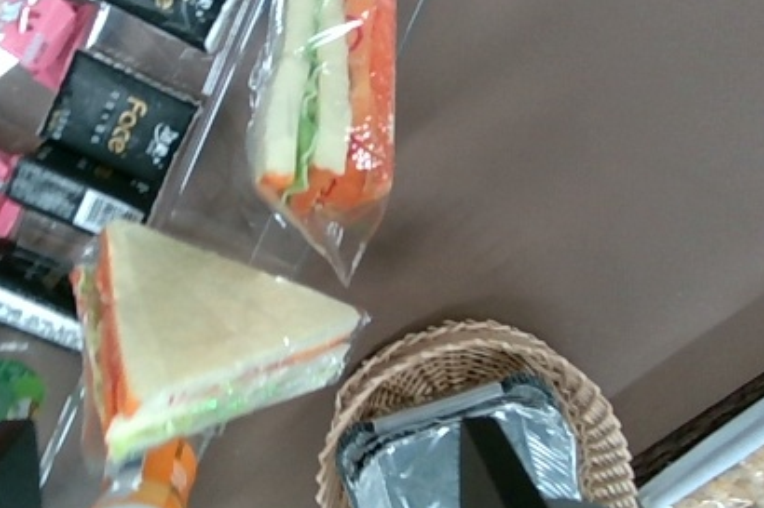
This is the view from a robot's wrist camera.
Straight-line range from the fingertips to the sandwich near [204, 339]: six inches.
